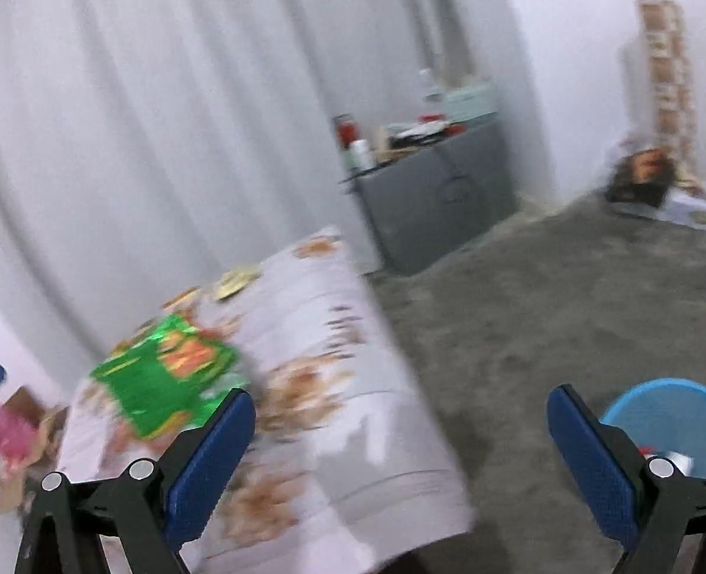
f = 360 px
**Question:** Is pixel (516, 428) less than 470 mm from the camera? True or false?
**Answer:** False.

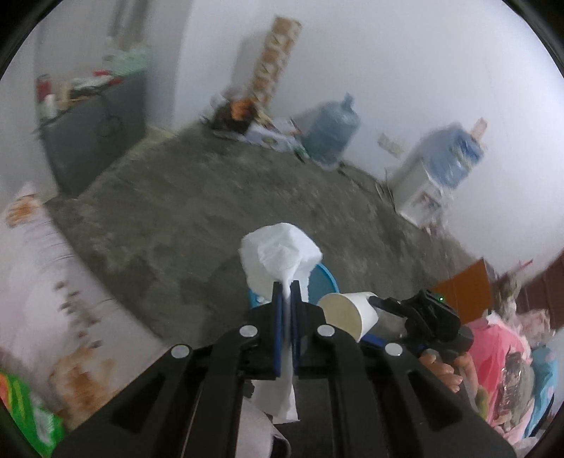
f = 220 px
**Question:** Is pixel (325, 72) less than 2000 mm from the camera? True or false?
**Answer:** True.

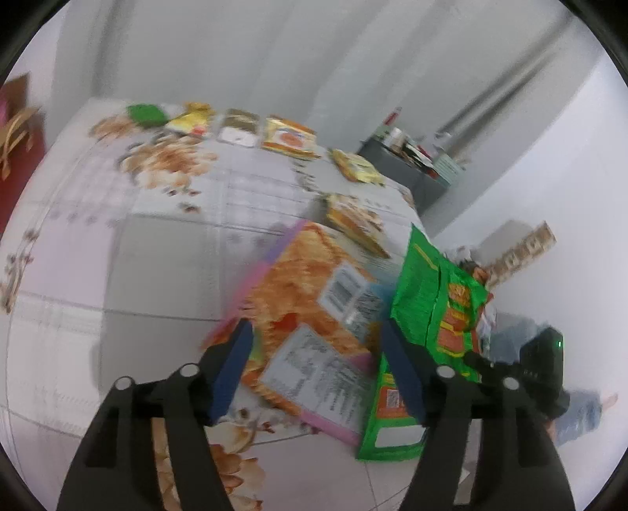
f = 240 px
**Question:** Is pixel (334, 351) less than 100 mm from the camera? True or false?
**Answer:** False.

